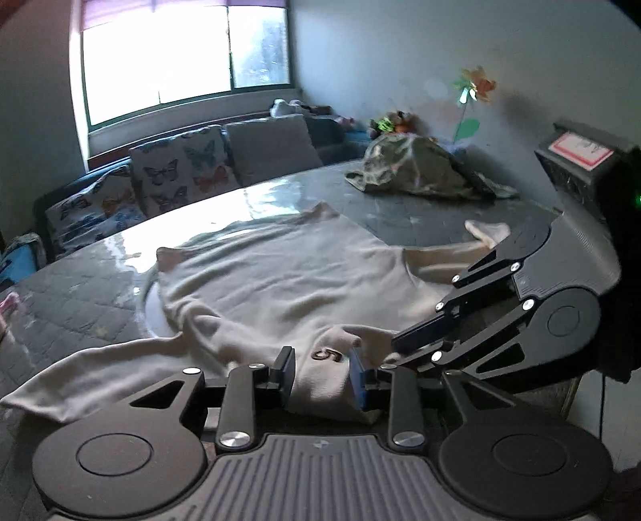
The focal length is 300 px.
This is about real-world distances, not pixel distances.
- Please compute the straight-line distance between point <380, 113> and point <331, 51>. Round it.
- I get 0.85 m.
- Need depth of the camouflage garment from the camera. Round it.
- 0.57 m or so.
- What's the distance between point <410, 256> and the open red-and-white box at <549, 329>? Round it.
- This photo doesn't show any open red-and-white box.
